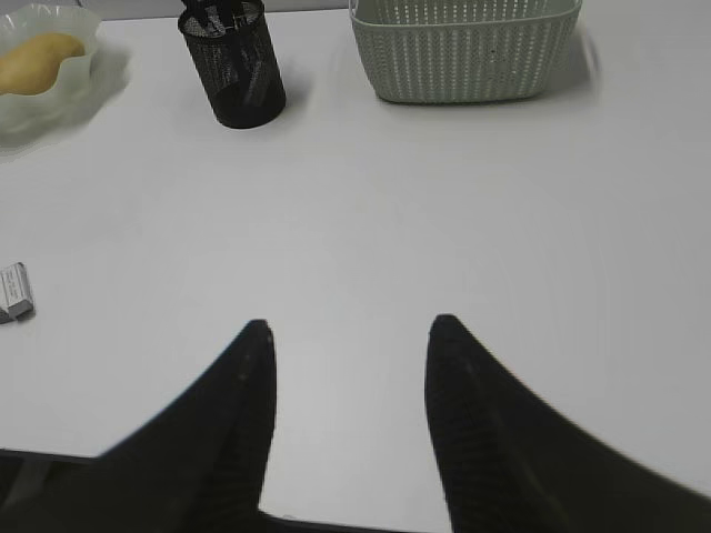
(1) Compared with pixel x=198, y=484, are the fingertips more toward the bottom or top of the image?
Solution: top
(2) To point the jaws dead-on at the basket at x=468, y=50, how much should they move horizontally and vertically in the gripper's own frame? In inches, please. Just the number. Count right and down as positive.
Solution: (+4.1, -1.3)
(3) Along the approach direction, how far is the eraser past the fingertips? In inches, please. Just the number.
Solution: 11.2
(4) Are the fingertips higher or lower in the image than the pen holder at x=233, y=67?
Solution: lower
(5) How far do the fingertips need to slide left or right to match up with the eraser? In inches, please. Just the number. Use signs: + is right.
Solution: -10.3
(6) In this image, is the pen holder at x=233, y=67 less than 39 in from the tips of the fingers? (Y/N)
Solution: Y
